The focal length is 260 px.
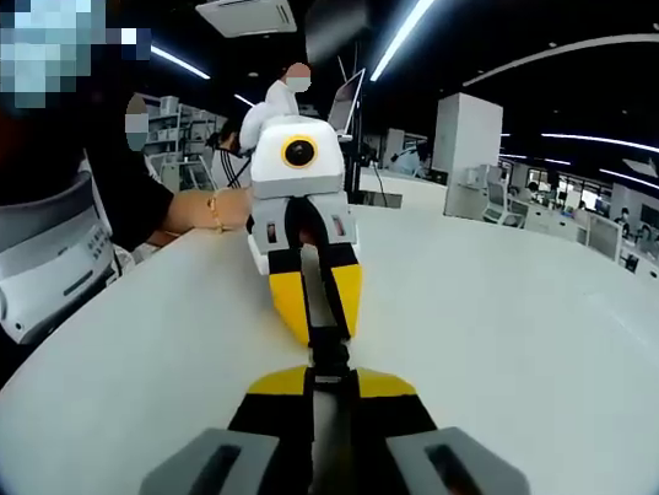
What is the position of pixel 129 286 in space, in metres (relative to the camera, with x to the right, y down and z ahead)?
(-0.182, 0.033, 0.182)

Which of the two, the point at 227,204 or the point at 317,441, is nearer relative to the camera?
the point at 317,441

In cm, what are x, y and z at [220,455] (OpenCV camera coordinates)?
(-3.0, 5.5, 4.8)

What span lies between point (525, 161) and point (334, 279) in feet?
20.451

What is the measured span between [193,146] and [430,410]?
5782 millimetres

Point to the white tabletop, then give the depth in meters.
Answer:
[534, 333], 0.166 meters

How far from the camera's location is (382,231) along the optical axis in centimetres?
42.3

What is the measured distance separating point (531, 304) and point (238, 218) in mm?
381

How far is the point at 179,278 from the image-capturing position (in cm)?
21.0

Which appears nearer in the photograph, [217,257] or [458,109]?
[217,257]

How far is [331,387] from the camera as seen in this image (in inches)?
4.68

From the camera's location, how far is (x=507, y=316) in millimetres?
194

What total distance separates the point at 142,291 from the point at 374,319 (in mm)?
196

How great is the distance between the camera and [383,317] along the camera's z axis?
0.618 feet

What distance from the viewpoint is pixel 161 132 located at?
416.4cm

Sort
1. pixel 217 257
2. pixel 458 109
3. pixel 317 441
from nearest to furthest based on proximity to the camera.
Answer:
pixel 317 441
pixel 217 257
pixel 458 109

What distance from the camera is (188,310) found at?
169 millimetres

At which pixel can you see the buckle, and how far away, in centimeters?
(329, 355), 13.7 centimeters

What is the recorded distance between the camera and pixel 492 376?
126 millimetres
